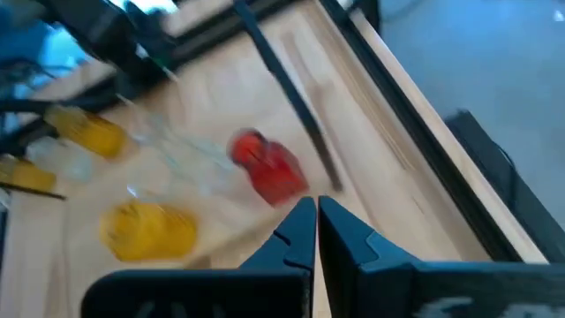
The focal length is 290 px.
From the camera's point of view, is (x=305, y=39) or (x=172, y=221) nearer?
(x=172, y=221)

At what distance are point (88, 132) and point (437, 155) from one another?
54.2cm

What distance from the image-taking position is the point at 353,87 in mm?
430

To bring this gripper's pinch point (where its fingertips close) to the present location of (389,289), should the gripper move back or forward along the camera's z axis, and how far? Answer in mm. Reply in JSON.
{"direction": "back", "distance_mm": 64}

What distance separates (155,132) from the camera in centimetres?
52.2

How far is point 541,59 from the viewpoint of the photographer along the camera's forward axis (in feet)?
3.934

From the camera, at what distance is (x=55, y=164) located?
0.497 meters

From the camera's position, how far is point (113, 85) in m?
0.603

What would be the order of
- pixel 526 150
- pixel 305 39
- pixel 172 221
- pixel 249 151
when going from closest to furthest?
pixel 249 151
pixel 172 221
pixel 305 39
pixel 526 150

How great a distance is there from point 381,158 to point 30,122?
73.0 cm

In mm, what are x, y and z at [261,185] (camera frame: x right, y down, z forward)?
(-27, 27, 299)

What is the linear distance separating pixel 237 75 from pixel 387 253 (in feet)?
1.613

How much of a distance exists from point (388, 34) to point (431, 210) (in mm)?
1408

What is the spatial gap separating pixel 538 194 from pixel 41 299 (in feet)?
4.685

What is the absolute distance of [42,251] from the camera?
50.0cm

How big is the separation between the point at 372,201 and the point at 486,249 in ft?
0.426

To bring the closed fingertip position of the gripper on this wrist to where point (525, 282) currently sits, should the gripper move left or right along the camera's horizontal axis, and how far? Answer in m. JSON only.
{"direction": "right", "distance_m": 0.018}

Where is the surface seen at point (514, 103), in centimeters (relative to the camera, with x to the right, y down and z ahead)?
(93.1, -22.8, 116.8)

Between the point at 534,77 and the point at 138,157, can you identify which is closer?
the point at 138,157

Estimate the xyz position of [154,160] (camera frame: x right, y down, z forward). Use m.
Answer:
(-0.205, 0.002, 0.438)

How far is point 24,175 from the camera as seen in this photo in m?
0.518

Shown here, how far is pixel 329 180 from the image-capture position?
356mm

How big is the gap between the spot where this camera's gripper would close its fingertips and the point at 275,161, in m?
0.179

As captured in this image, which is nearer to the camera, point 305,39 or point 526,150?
point 305,39

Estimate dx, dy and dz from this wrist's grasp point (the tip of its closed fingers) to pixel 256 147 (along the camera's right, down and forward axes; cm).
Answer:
(-3.9, -3.0, 15.5)

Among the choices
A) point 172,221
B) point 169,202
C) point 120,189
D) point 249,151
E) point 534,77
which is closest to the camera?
point 249,151

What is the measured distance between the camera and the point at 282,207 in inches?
14.10
